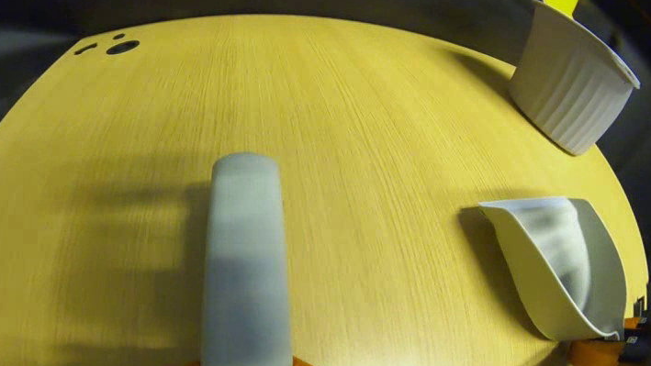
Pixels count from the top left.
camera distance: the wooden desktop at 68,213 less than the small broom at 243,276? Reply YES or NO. NO.
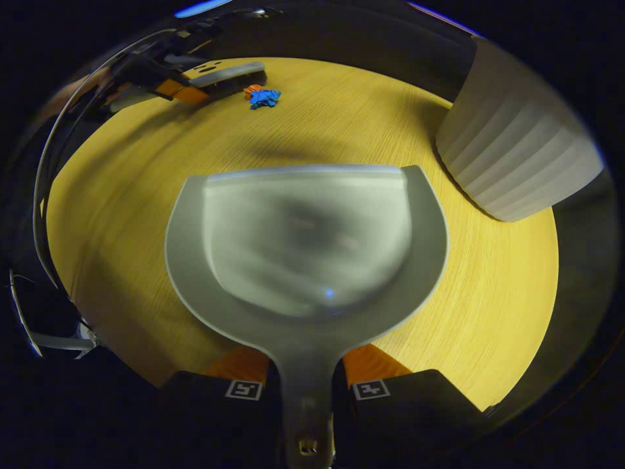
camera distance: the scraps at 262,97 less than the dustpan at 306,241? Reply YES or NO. NO.
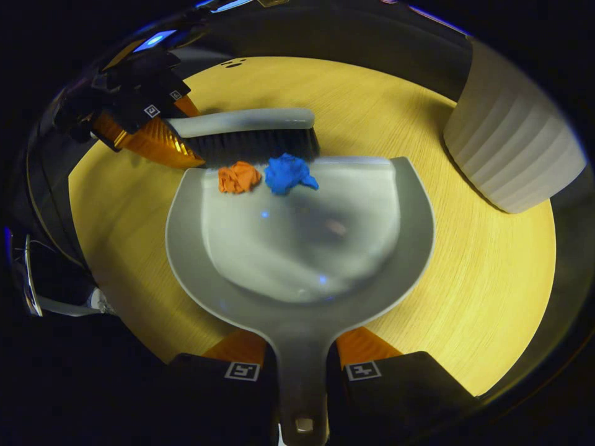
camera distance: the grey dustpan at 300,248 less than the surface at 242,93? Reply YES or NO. YES.
